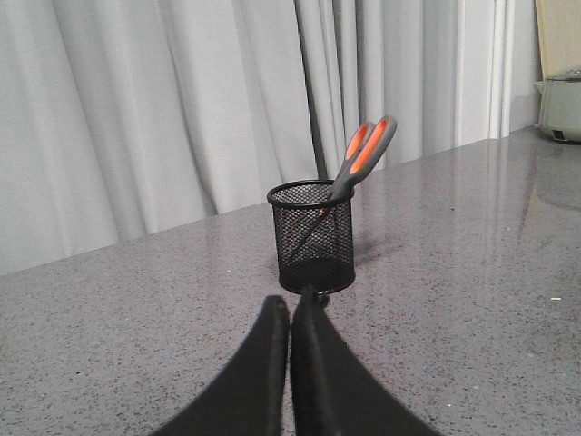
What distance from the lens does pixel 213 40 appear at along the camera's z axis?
2.143ft

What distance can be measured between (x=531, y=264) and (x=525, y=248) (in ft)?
0.141

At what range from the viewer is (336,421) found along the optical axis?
6.4cm

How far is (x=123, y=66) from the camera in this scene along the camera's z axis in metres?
0.584

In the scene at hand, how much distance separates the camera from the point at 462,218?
615 millimetres

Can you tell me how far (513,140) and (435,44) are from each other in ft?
1.006

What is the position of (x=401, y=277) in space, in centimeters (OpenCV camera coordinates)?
(11.5, 8.1, 46.7)

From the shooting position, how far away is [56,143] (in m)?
0.551

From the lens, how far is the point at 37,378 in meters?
0.360

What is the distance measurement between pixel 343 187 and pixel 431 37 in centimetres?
65.3

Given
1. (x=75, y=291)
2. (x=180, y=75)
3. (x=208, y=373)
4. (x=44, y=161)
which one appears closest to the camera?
(x=208, y=373)

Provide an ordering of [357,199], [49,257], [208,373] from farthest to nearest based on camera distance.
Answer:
[357,199]
[49,257]
[208,373]

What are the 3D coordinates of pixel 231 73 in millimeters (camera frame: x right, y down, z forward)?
(-89, -190, 671)

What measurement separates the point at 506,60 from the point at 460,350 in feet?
2.921

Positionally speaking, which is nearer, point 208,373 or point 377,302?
point 208,373

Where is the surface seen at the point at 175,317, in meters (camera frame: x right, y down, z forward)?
(-0.111, 0.113, 0.431)

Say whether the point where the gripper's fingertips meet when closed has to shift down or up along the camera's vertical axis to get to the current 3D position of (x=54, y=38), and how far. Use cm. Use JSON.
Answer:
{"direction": "up", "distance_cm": 22.5}

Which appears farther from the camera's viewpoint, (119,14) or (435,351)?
(119,14)

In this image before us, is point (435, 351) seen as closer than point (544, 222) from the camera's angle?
Yes

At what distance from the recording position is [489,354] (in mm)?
341

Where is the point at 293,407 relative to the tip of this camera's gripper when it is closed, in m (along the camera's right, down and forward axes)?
(0.001, 0.015, -0.013)

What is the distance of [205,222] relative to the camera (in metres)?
0.685

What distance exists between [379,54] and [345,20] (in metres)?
0.098

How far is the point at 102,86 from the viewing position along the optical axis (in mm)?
600

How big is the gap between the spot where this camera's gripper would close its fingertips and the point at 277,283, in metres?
0.365

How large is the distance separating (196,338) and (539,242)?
399 mm

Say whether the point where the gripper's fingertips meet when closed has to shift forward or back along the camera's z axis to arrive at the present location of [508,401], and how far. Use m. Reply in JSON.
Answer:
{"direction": "forward", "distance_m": 0.179}
